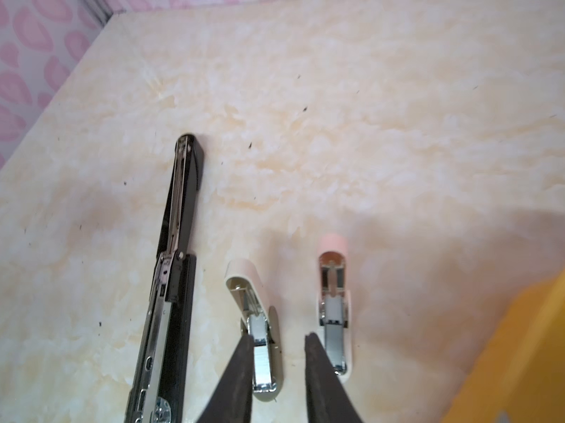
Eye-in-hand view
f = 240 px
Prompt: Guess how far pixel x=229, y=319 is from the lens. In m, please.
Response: Roughly 0.224 metres.

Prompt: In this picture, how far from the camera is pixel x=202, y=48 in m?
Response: Roughly 0.395 metres.

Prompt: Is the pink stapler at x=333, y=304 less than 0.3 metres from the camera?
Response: Yes.

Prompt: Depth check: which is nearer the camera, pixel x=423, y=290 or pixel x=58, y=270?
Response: Pixel x=423, y=290.

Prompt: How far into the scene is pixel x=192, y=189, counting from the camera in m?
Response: Roughly 0.271 metres.

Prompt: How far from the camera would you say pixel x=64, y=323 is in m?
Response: Roughly 0.257 metres.

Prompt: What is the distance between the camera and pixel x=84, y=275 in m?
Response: Roughly 0.275 metres.

